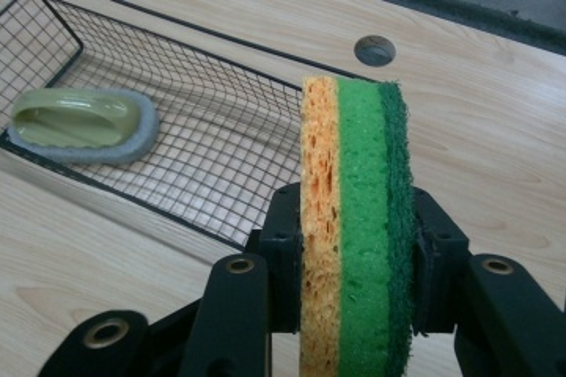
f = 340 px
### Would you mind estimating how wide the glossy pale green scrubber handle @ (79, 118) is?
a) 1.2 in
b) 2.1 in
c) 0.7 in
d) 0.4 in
b) 2.1 in

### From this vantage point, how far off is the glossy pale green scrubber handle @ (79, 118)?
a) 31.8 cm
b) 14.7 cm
a) 31.8 cm

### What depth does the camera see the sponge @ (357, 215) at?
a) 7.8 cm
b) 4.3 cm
a) 7.8 cm

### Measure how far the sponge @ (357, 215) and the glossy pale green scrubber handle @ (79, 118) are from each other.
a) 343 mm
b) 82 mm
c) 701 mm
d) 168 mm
a) 343 mm

